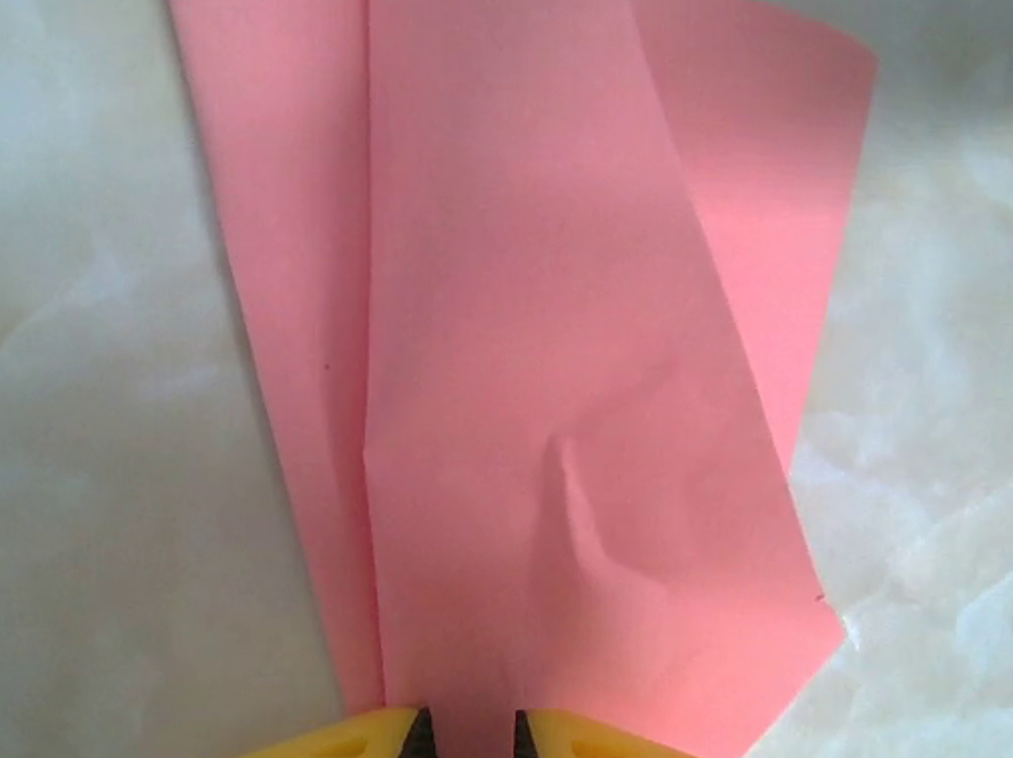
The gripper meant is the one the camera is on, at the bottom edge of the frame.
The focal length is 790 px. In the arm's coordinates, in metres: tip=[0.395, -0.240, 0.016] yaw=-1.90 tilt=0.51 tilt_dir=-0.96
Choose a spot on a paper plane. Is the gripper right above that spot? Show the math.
Paper plane: pixel (558, 373)
Spot straight below the gripper: (467, 743)
Gap right in the image ≈ 0.010 m
Gap up in the image ≈ 0.045 m
Image right, in the arm's axes = (cos(yaw), sin(yaw)) = (cos(-1.90), sin(-1.90)) = (-0.323, -0.946)
Image up, in the arm's axes = (-sin(yaw), cos(yaw)) = (0.946, -0.323)
Move = gap right × image right + gap up × image up = 0.010 × (-0.323, -0.946) + 0.045 × (0.946, -0.323) = (0.039, -0.024) m
Goal = tip + move = (0.395, -0.240) + (0.039, -0.024) = (0.434, -0.264) m
Distance to move = √(0.039² + (-0.024)²) = 0.046 m
Lined up (within 0.02 m)? 0.046 ≥ 0.02, so no
